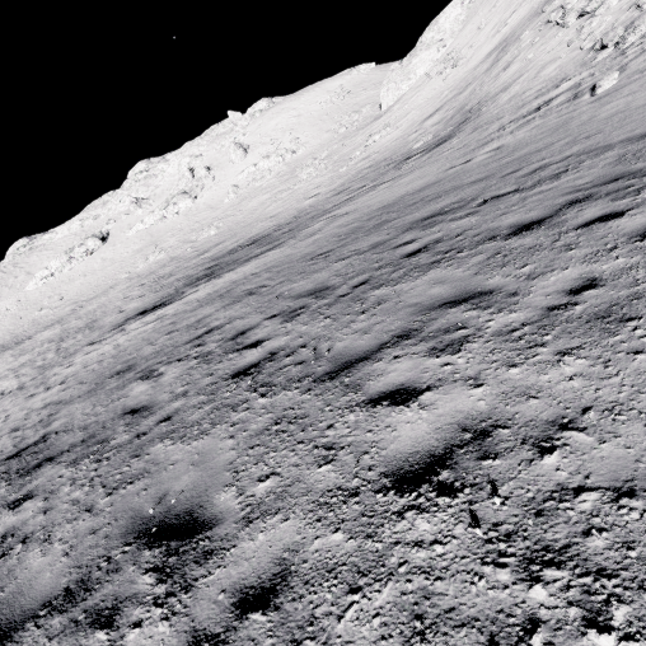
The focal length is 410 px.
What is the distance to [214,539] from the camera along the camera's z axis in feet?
11.0

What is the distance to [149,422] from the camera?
6483 millimetres

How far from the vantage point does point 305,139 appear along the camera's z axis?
2096 inches

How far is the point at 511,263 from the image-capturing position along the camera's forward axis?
219 inches

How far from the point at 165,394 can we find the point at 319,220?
1688 centimetres

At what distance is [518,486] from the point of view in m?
2.58

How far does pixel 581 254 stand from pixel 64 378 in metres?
17.9

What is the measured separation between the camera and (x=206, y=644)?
8.44 feet

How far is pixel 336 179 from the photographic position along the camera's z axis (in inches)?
1437

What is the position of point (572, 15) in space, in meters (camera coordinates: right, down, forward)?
(14.51, -17.85, 23.03)

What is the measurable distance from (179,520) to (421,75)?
5034 cm

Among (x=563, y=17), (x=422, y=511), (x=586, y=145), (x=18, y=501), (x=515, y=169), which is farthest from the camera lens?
(x=563, y=17)

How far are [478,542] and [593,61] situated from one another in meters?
22.8

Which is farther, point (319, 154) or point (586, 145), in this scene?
point (319, 154)

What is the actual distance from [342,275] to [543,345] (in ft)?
18.8

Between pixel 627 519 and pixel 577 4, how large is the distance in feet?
106

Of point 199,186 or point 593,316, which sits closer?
point 593,316

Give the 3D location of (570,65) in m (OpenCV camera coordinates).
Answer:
(12.53, -13.06, 20.15)

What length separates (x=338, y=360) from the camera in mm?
5315

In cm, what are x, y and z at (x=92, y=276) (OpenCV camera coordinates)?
(-3065, -624, 5433)

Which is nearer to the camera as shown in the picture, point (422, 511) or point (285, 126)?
point (422, 511)

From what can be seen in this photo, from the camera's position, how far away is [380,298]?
21.9ft

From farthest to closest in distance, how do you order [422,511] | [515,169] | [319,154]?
[319,154], [515,169], [422,511]
